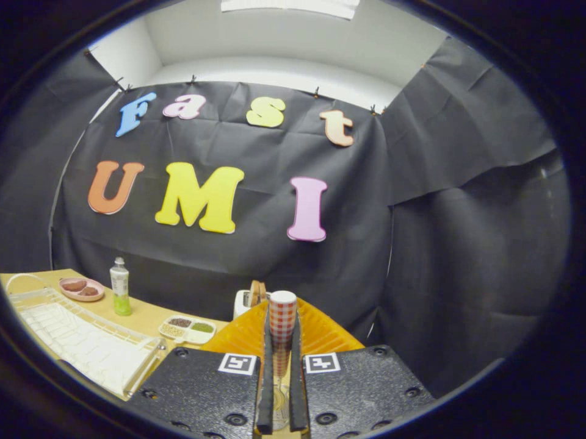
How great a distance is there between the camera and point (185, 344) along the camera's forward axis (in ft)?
1.117

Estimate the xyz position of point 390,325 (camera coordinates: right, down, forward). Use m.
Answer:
(0.412, 0.495, 0.622)

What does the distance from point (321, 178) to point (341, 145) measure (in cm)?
26.3

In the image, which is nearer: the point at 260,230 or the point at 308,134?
the point at 260,230

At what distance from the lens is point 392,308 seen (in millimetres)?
658

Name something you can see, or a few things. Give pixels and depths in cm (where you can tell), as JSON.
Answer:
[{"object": "white wire dish rack", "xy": [88, 345]}, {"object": "white divided tray", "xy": [187, 328], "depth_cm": 42.3}, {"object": "pink dish", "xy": [82, 288]}, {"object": "table", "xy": [146, 314], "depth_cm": 44.2}, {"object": "white toaster", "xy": [248, 300]}, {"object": "checkered cup", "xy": [282, 320], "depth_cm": 9.4}]

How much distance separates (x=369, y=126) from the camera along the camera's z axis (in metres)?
0.960

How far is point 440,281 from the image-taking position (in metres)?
0.466

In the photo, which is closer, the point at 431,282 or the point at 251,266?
the point at 431,282

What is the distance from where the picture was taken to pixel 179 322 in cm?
44.3

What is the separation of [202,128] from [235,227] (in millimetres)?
570

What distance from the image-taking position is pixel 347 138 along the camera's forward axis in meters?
0.917

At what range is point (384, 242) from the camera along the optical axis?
2.691ft

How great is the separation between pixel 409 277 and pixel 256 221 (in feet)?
2.150

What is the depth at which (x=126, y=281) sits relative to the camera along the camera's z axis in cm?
39.4

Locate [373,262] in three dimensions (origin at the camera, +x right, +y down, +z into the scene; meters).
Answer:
(0.356, 0.214, 0.799)

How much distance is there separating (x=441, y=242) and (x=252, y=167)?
801 mm

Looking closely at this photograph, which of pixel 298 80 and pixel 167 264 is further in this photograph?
pixel 298 80
